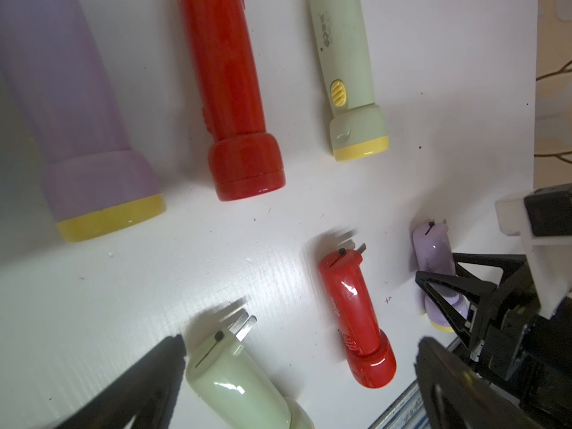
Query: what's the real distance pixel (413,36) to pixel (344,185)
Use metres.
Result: approximately 0.167 metres
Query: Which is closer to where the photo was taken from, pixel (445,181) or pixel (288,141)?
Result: pixel (288,141)
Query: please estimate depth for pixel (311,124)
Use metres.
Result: approximately 0.199 metres
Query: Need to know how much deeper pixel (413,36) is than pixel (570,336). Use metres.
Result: approximately 0.061 metres
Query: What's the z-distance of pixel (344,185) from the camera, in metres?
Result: approximately 0.221 metres
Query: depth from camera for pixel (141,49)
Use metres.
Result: approximately 0.144 metres
